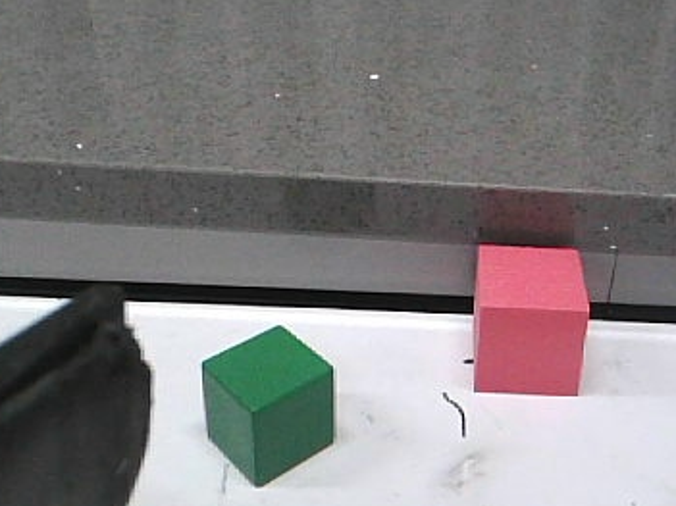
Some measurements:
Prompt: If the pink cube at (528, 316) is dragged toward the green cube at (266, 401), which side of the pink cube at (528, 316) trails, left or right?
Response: right

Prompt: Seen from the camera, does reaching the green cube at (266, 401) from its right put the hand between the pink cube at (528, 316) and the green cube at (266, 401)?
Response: yes

